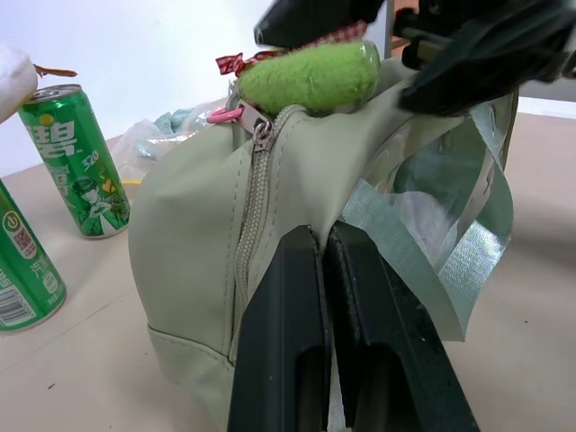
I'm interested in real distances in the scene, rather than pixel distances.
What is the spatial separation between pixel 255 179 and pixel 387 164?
48 mm

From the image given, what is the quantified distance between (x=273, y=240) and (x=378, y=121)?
0.052 m

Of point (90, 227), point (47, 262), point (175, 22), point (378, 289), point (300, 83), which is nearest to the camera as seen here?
point (378, 289)

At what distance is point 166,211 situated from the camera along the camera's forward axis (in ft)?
0.426

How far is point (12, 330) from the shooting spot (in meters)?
0.267

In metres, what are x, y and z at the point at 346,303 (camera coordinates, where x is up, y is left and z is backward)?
(-0.016, -0.010, -0.065)

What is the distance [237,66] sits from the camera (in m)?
0.156

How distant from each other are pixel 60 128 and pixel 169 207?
24.5cm

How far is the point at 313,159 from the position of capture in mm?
110

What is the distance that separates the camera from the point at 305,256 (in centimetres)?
7.3

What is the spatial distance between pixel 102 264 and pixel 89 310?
58 mm

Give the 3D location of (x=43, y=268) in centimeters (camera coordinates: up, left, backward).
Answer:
(-4.1, 19.2, -27.2)

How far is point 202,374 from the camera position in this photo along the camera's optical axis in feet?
0.498

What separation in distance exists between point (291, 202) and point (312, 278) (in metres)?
0.047

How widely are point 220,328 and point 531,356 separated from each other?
19.2cm

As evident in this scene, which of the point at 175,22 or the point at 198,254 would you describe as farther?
the point at 175,22

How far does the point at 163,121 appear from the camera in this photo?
514 millimetres

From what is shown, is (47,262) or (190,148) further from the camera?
(47,262)

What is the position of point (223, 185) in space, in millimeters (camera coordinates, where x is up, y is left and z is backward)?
(10, 23, -121)

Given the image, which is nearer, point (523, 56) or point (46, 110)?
point (523, 56)

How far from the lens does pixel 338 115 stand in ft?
0.405

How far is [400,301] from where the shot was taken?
0.212 feet

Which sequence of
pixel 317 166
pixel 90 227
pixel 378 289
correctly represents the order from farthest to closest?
pixel 90 227, pixel 317 166, pixel 378 289
